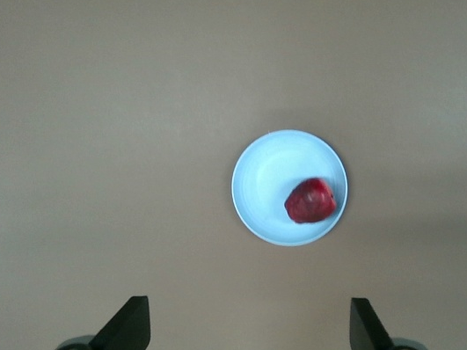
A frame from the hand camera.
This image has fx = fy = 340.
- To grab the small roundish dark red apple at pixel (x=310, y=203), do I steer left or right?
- right
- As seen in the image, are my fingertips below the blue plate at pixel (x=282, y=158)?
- yes
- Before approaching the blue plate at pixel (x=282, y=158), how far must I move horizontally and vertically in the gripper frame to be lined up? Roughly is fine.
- 3 cm right / 8 cm up
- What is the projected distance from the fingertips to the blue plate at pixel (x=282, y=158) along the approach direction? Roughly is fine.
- ~44 cm
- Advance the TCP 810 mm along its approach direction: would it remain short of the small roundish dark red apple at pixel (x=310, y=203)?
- no
